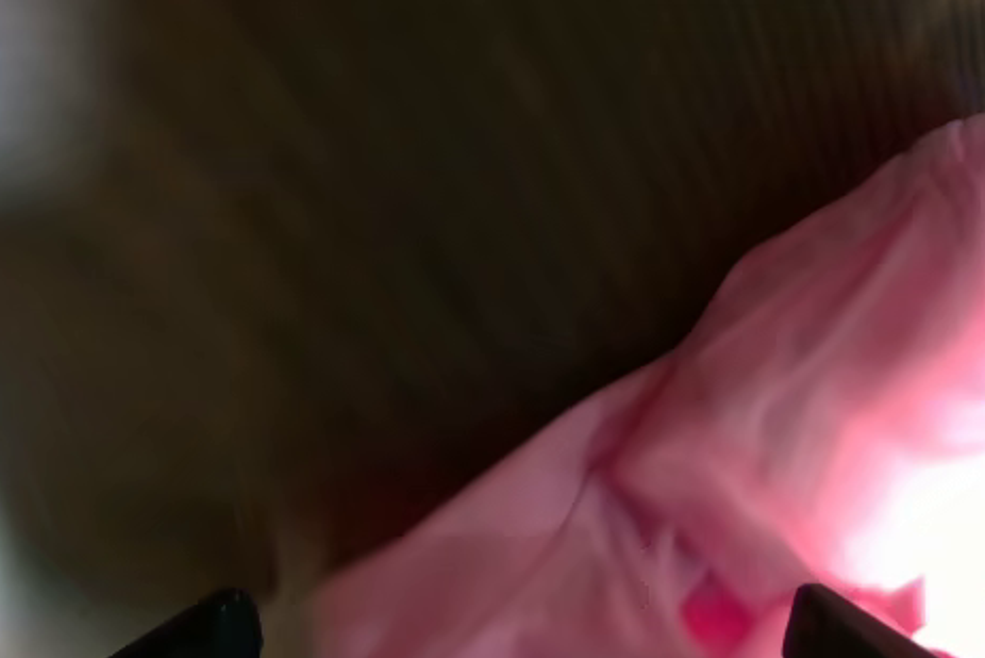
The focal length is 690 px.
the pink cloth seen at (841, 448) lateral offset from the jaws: right 55 millimetres
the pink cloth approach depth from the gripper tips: 26 millimetres
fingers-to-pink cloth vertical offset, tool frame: up 12 millimetres
